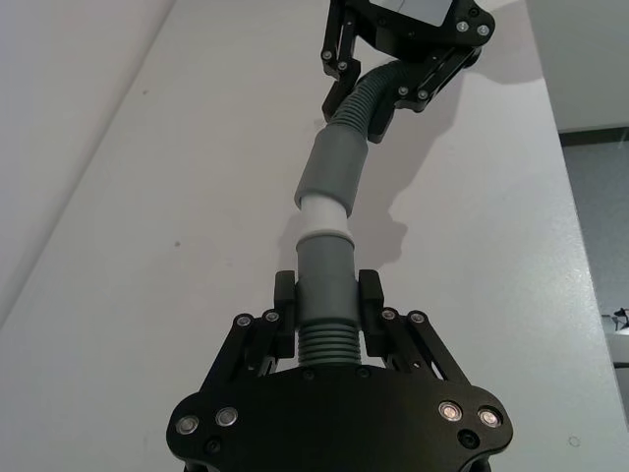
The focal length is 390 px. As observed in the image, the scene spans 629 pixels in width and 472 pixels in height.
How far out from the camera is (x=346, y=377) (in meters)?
0.112

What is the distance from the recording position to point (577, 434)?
0.707 ft

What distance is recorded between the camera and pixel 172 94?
50.2cm

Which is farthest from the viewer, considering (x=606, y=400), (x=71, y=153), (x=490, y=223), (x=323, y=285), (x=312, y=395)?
(x=71, y=153)

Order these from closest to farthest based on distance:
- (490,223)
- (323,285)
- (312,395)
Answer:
(312,395) < (323,285) < (490,223)

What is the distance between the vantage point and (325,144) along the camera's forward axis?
0.587 ft

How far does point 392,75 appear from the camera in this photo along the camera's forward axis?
0.652 ft

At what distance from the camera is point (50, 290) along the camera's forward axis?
324 mm

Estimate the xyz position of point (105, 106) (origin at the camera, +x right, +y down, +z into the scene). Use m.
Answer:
(-0.275, -0.174, 0.508)

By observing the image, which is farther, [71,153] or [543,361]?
[71,153]

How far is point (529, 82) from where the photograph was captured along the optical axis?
1.350 ft

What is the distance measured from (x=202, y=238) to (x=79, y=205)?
0.501 ft

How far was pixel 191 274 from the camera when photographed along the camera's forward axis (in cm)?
31.5

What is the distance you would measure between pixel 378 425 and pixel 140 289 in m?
0.267

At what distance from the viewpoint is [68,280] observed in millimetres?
328

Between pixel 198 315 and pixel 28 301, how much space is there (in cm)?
15.4

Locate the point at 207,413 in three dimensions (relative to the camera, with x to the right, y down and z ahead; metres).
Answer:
(-0.028, 0.046, 0.101)

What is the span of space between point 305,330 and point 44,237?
0.336m

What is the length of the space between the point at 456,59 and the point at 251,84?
1.146 feet

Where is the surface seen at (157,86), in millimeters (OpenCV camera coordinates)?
(-212, -206, 522)

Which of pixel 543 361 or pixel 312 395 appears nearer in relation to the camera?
pixel 312 395

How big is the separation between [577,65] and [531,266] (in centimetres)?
104.3

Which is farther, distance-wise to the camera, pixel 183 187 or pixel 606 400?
pixel 183 187
